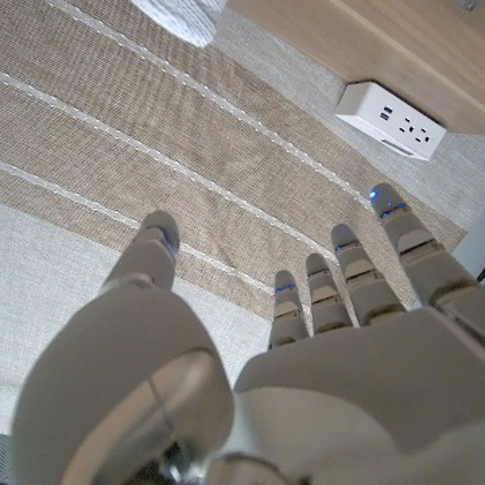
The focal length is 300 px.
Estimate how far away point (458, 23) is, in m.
0.219
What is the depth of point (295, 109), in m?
0.439
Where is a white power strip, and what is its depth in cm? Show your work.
Pixel: (390, 120)
Edge pixels: (344, 92), (436, 147)
Apparent size = sqrt((436 - 344)^2 + (147 - 92)^2) = 107 px
Physical size ≈ 14.8 cm
Distance from the camera = focal length * physical size / apparent size = 300 * 14.8 / 107 = 41.5 cm
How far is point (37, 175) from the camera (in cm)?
42.8
